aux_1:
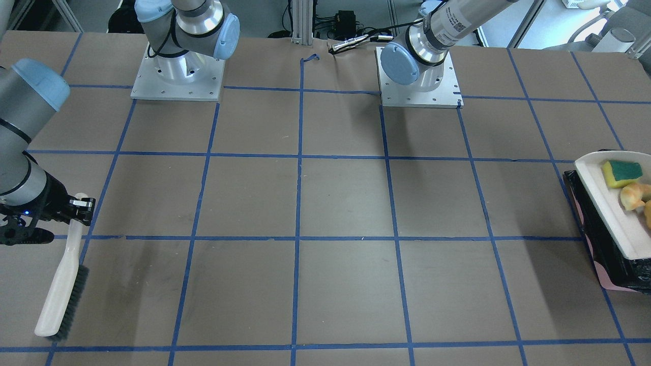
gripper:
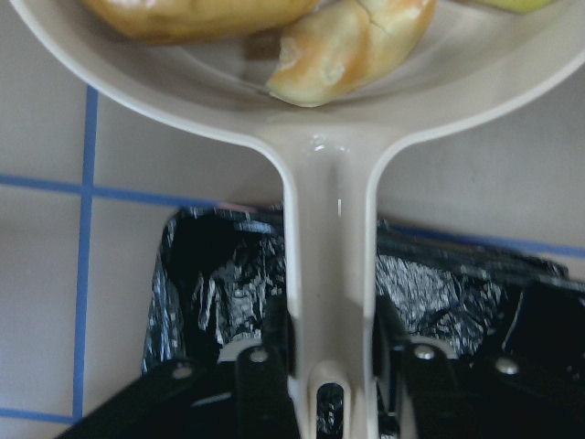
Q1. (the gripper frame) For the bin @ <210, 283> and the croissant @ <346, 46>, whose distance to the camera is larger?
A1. bin

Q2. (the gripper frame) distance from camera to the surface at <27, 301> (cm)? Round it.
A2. 40

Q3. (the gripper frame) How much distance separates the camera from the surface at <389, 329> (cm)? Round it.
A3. 13

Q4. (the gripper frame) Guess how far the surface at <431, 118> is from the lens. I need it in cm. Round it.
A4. 15

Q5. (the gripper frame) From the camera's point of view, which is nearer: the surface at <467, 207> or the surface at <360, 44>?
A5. surface at <360, 44>

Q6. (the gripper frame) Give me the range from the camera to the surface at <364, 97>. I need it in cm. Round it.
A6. 19

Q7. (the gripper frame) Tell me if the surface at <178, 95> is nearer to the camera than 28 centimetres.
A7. yes

